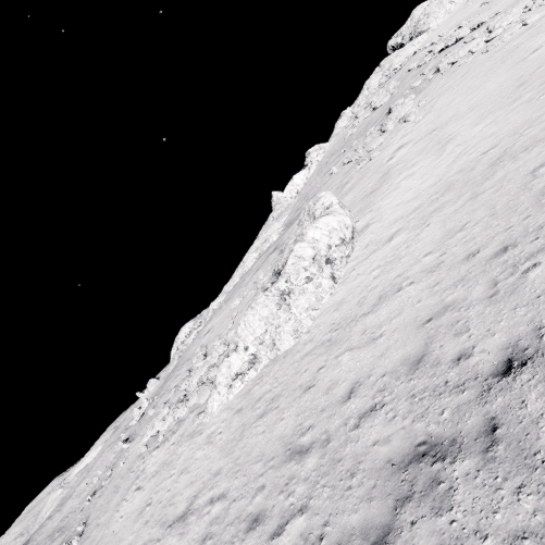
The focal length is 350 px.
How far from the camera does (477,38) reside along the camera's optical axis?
27.8 m

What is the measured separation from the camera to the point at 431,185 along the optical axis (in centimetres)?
1696

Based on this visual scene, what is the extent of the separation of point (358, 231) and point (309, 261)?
4.41 m

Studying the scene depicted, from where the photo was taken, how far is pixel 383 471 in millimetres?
7227

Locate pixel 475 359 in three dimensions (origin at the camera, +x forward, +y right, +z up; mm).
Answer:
(7714, 4318, -1857)

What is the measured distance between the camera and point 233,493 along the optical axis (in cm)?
1060

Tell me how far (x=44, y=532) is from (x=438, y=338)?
316 ft

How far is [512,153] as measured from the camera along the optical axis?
45.9ft

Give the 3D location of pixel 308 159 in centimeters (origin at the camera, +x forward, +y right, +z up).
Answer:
(4357, 436, 1404)

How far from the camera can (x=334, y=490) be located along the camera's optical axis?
7.78 m

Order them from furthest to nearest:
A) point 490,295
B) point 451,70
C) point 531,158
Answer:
point 451,70 > point 531,158 > point 490,295

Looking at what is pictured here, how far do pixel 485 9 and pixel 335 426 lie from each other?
56.2m

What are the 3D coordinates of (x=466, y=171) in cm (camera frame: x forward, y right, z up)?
(1559, 831, 437)

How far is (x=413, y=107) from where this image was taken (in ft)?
87.6

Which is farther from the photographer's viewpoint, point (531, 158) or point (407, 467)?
point (531, 158)

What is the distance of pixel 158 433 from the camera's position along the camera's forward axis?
63.8 feet

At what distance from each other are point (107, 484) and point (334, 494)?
1924 cm

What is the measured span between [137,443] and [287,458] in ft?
51.4

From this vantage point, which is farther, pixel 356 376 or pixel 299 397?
pixel 299 397

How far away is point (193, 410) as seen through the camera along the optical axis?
59.1ft

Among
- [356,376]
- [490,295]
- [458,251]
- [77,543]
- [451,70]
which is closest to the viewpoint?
[490,295]

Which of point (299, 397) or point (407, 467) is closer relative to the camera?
point (407, 467)

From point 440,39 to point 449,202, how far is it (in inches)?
1651
